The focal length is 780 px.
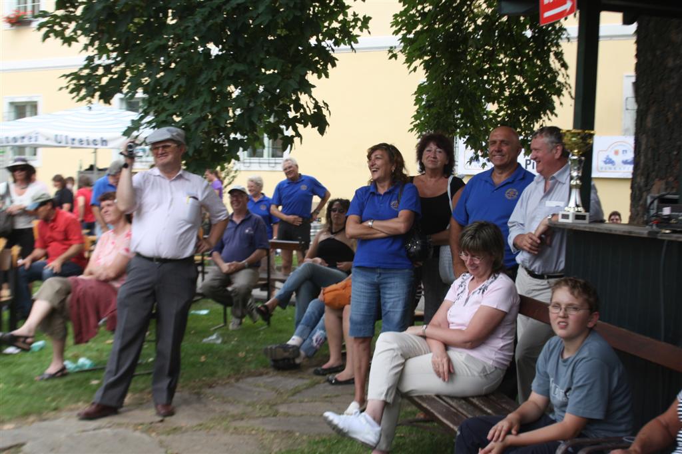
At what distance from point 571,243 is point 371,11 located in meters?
15.3

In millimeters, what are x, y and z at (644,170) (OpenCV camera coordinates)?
(2236, -415, 5781)

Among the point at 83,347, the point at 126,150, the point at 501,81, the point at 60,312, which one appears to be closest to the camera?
the point at 126,150

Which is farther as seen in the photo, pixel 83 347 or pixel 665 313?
pixel 83 347

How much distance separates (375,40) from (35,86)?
10.4m

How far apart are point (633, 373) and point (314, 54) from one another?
12.2 feet

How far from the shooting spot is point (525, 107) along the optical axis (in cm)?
920

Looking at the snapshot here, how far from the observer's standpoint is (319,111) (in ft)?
21.8

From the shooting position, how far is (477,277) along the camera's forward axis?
14.5 feet

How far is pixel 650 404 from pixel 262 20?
371 cm

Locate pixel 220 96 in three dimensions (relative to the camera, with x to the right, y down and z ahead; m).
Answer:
(-0.92, -0.99, 5.94)

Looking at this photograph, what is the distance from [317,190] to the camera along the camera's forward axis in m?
12.4

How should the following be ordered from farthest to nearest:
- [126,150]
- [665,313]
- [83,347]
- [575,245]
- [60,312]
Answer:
[83,347]
[60,312]
[126,150]
[575,245]
[665,313]

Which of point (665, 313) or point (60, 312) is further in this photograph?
point (60, 312)

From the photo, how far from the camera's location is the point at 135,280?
18.1 ft

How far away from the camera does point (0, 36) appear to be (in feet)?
75.8

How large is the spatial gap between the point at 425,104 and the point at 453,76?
44 cm

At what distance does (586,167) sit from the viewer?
4445mm

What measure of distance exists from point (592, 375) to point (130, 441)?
2.99m

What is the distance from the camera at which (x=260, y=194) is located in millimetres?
12539

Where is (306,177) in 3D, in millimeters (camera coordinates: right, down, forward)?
(-550, -781, 12344)

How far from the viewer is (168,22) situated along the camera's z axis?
6.12 metres

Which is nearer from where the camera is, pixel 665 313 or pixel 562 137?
pixel 665 313
